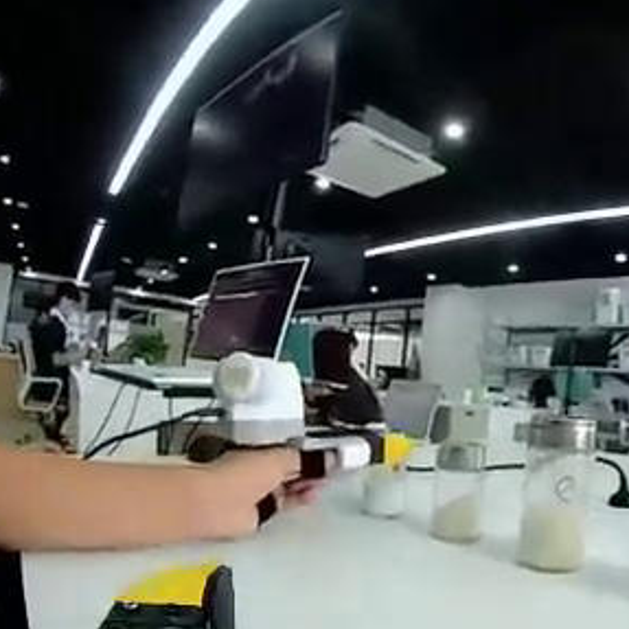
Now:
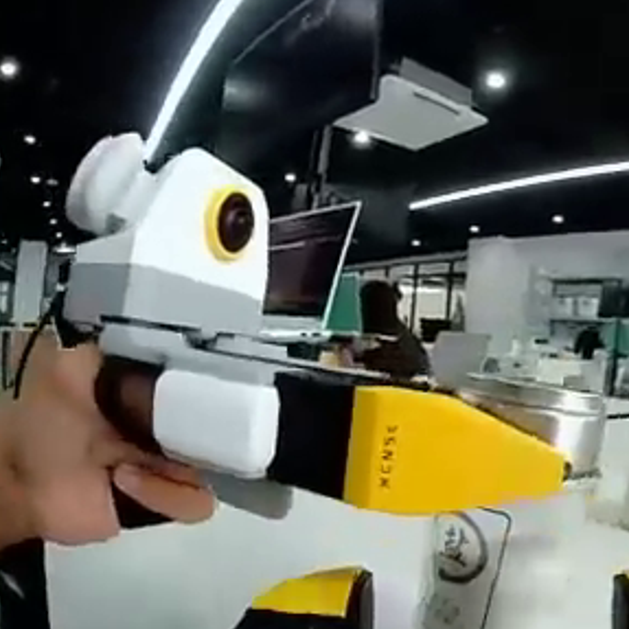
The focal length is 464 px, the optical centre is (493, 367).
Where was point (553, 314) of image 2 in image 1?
[507, 362]
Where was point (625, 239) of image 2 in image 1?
[580, 288]
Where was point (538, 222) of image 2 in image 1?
[493, 271]
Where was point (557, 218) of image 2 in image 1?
[513, 267]
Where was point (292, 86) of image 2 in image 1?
[254, 136]
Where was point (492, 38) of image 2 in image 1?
[452, 88]
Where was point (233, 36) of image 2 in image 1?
[204, 73]
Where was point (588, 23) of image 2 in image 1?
[546, 74]
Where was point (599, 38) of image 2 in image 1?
[556, 89]
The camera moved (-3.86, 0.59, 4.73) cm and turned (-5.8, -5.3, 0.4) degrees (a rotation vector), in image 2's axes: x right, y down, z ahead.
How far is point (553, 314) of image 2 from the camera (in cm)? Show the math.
Same point in image 1: (507, 362)
Lens distortion: small
With the camera's turn undone = (507, 362) rotated by (5.8, 5.3, -0.4) degrees = (550, 314)
Disparity in x = 550 - 553 = -3 px, too small to triangulate
Estimated depth ≈ 582.9 cm
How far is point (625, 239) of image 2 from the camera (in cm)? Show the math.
Same point in image 1: (580, 288)
Lens distortion: too large to triangulate
Estimated depth ≈ 549.1 cm
